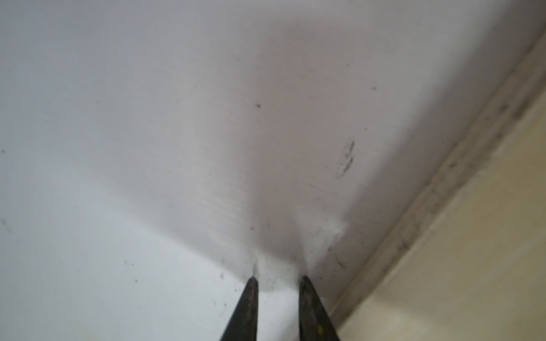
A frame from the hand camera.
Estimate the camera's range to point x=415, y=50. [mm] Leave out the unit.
49
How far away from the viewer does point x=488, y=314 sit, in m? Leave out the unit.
0.071
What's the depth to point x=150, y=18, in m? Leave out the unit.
0.056
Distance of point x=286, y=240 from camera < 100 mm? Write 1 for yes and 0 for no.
1
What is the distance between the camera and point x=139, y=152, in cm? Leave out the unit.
7.2
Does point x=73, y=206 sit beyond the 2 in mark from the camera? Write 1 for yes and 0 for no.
1
